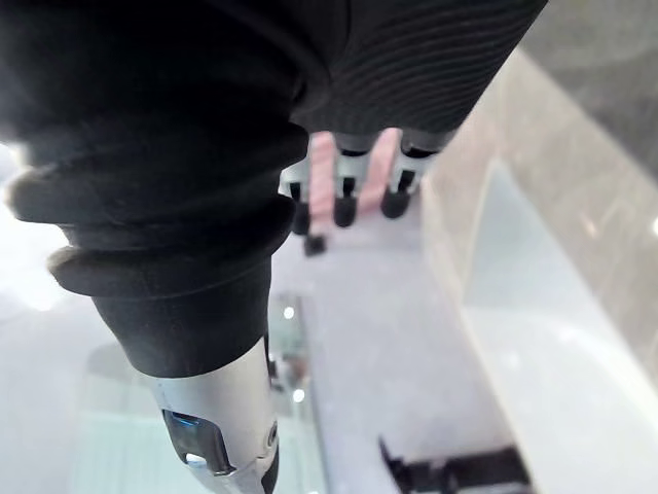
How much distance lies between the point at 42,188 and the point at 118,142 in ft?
0.047

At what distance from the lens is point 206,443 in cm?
7.4

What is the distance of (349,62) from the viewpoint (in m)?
0.073

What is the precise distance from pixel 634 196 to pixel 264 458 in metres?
0.240

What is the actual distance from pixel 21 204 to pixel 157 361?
0.118 feet

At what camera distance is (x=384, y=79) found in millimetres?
83

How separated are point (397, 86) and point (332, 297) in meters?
0.667

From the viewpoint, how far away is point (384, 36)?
67mm

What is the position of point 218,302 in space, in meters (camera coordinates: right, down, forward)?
(-0.020, 0.008, 0.062)

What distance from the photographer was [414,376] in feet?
1.934

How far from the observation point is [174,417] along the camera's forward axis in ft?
0.231

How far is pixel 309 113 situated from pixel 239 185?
1.72 inches

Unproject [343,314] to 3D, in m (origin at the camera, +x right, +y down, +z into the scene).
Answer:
(0.053, 0.124, 0.707)

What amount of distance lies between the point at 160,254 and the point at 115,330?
0.88 inches

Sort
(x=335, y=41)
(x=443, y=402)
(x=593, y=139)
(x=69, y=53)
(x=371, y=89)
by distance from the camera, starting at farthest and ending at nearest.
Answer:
1. (x=443, y=402)
2. (x=593, y=139)
3. (x=371, y=89)
4. (x=335, y=41)
5. (x=69, y=53)

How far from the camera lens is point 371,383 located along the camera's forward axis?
2.005 feet

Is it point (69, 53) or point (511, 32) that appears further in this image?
point (511, 32)

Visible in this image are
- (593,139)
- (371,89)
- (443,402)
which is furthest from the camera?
(443,402)

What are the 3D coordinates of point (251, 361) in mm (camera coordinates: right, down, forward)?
(-17, 24, 74)

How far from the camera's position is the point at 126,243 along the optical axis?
5.2cm

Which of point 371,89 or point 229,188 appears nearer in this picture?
point 229,188

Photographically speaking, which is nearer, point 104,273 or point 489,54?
point 104,273

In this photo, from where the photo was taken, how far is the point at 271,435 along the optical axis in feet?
0.300
